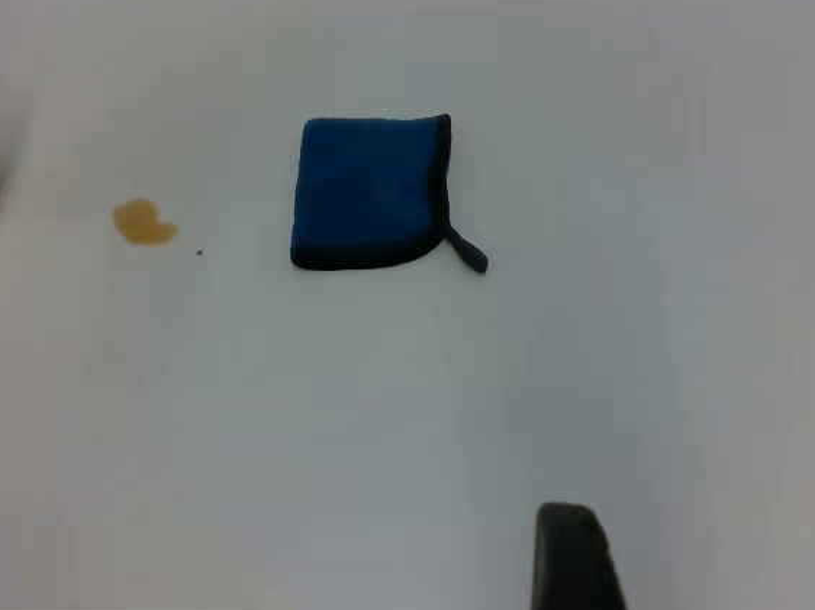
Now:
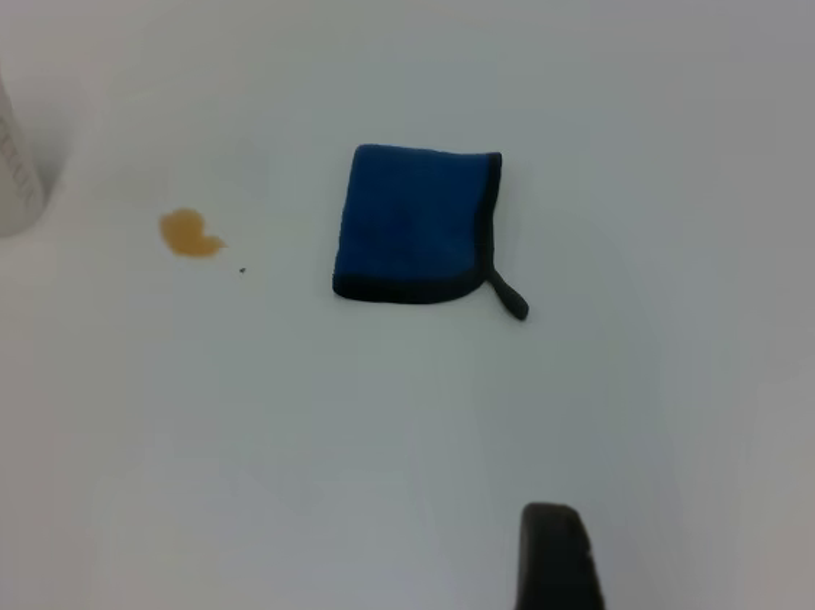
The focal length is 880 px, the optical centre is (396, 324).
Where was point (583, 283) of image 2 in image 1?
[541, 233]
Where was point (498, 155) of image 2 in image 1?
[446, 117]
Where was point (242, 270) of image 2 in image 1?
[199, 252]
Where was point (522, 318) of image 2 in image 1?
[483, 271]
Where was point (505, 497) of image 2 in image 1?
[479, 446]
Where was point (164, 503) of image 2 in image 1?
[137, 485]
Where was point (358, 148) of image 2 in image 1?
[308, 123]
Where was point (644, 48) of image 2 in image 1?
[583, 3]
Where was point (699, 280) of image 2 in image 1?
[655, 219]
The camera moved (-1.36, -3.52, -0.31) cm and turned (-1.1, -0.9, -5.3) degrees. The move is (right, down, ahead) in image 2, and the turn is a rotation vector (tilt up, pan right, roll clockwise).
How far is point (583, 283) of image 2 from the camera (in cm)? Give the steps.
Same point in image 1: (541, 233)
Lens distortion: small
Without the rotation = (541, 233) rotated by (1.1, 0.9, 5.3) degrees = (564, 230)
Shift in y = 230 - 283 = -53 px
Pixels from centre = 230 - 324 = -94 px
Depth = (focal length * move down - pixels from centre * move ahead) / shift = (880 * (-3.52) - (-94) * (-0.31)) / (-53) = (-3097.6 - 29.14) / (-53) = -3126.74 / (-53) = 59.0 cm
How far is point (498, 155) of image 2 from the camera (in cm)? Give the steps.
Same point in image 1: (446, 117)
Lens distortion: small
Without the rotation = (446, 117) rotated by (1.1, 0.9, 5.3) degrees = (480, 105)
Shift in y = 105 - 155 = -50 px
Pixels from centre = 105 - 324 = -219 px
Depth = (focal length * move down - pixels from centre * move ahead) / shift = (880 * (-3.52) - (-219) * (-0.31)) / (-50) = (-3097.6 - 67.89) / (-50) = -3165.49 / (-50) = 63.3 cm
